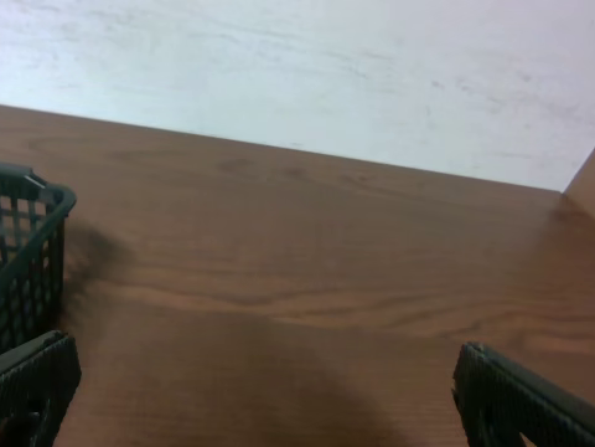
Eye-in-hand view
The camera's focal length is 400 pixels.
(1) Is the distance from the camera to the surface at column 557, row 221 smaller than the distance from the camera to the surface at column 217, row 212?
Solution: no
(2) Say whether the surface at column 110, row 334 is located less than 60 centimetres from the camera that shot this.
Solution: yes
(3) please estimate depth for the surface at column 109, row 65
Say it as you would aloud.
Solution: fifty-two centimetres
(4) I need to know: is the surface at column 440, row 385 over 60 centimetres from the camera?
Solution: no
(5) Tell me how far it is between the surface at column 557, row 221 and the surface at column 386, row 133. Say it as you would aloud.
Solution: twenty-seven centimetres
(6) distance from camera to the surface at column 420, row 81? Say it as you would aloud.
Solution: fifty-eight centimetres
